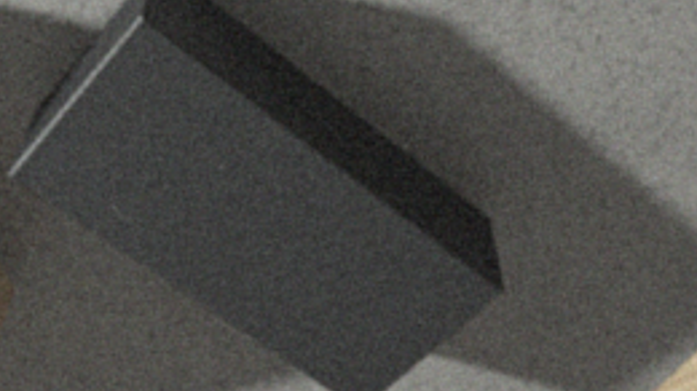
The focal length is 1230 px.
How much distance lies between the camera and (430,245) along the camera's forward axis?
1.019ft

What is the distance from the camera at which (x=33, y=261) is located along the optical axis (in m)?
0.355

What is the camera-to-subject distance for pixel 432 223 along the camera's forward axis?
316 mm

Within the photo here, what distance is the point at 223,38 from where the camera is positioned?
302 mm

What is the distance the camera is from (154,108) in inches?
11.40
